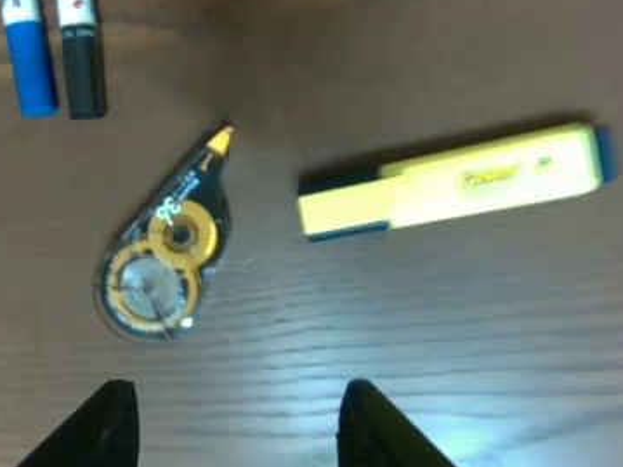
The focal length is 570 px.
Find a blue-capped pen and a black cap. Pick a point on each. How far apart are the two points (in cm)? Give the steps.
Blue-capped pen: at (30, 37), depth ≈ 23.6 cm
Black cap: at (80, 35), depth ≈ 23.1 cm
Offset across the image ≈ 2.3 cm
Depth offset = 23.6 − 23.1 = 0.5 cm
Straight-line distance = √(offset across the image² + depth offset²) = √(2.3² + 0.5²) = 2.4 cm
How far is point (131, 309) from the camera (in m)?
0.240
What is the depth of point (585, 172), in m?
0.205
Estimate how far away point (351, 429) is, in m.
0.083
